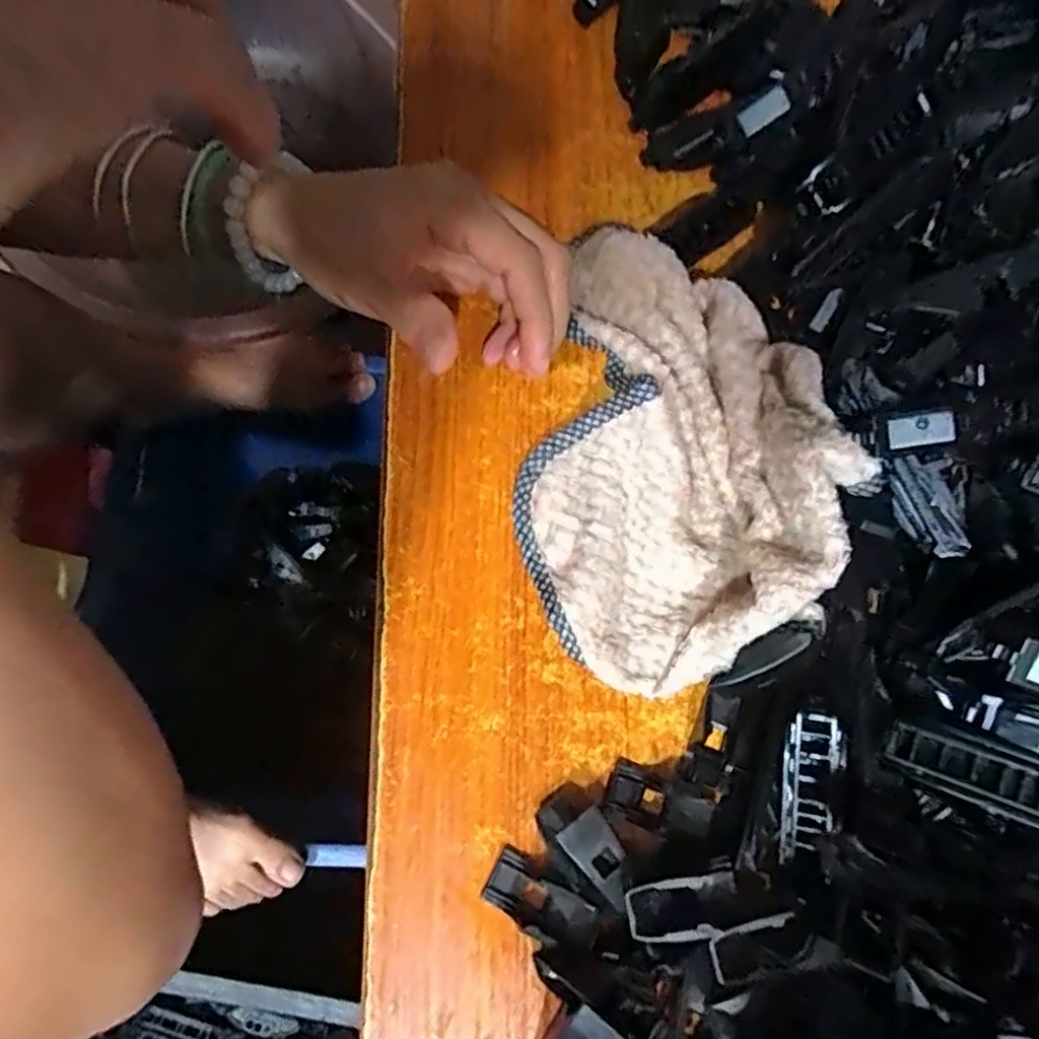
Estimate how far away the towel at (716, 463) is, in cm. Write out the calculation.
Opposite edges: (648, 233), (648, 698)
Real size ≈ 17.8 cm
Size in the image = 698 - 233 = 465 px
Focal length ≈ 670 px
Distance = focal length × real size / size in the image = 670 × 17.8 / 465 = 25.6 cm
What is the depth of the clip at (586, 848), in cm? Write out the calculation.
Opposite edges: (552, 792), (623, 913)
Real size ≈ 5.0 cm
Size in the image = √((623 - 552)² + (913 - 792)²) = 140 px
Distance = focal length × real size / size in the image = 670 × 5.0 / 140 = 23.9 cm
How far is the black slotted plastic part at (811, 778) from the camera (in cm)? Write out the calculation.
Opposite edges: (811, 710), (790, 861)
Real size ≈ 5.5 cm
Size in the image = √((811 - 790)² + (861 - 710)²) = 152 px
Distance = focal length × real size / size in the image = 670 × 5.5 / 152 = 24.2 cm
